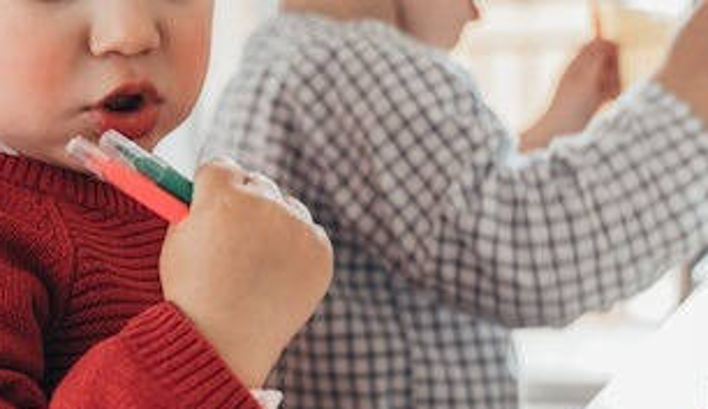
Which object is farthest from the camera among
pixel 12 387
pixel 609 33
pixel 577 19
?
pixel 577 19

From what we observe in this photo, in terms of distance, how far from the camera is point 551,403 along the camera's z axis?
288 centimetres

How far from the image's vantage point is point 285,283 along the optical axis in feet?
1.69

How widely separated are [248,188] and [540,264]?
0.37 m

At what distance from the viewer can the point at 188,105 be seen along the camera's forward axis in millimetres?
606

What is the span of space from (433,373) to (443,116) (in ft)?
0.54

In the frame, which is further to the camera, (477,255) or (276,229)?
(477,255)

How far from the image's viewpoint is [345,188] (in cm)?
89

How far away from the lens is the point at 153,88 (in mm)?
579

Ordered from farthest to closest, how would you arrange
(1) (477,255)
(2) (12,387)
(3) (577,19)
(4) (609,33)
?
1. (3) (577,19)
2. (4) (609,33)
3. (1) (477,255)
4. (2) (12,387)

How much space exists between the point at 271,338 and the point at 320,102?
1.32 feet

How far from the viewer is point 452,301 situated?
878 millimetres

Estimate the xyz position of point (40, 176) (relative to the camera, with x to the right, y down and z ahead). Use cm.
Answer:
(-13, -1, 59)

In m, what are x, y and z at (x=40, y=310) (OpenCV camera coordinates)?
(-0.12, 0.04, 0.55)

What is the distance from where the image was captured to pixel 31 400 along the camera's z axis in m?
0.51

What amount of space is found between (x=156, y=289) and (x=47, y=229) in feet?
0.18

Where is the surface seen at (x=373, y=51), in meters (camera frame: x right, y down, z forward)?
(0.01, -0.10, 0.91)

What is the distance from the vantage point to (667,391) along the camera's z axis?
0.70 m

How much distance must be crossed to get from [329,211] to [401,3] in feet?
0.64

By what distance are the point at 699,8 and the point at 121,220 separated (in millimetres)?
509

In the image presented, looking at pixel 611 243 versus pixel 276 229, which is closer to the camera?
pixel 276 229

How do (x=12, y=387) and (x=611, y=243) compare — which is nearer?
(x=12, y=387)

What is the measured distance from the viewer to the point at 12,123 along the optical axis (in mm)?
576
